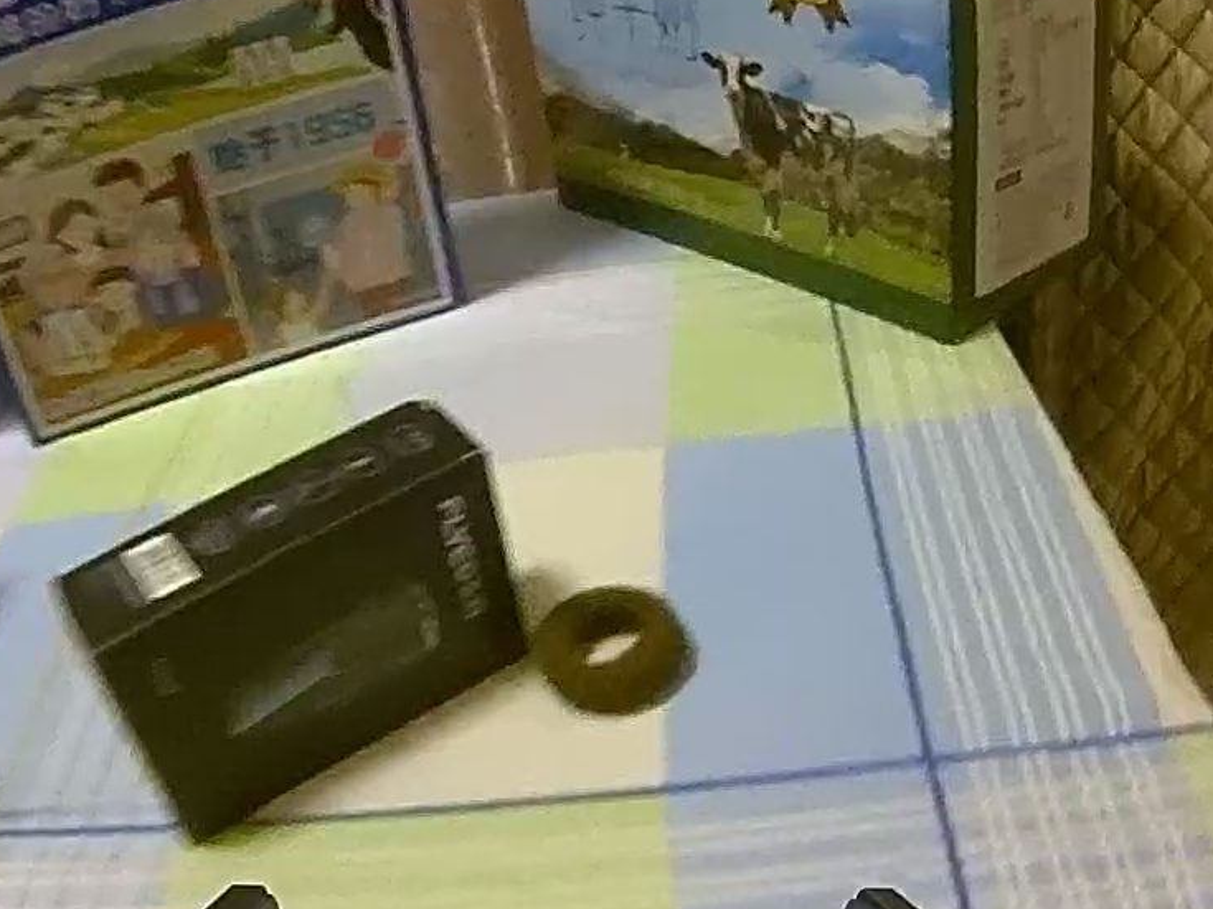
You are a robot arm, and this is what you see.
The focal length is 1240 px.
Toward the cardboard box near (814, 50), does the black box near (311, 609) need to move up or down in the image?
up

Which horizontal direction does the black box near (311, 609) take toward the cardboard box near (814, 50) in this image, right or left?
right

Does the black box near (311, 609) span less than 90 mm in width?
no

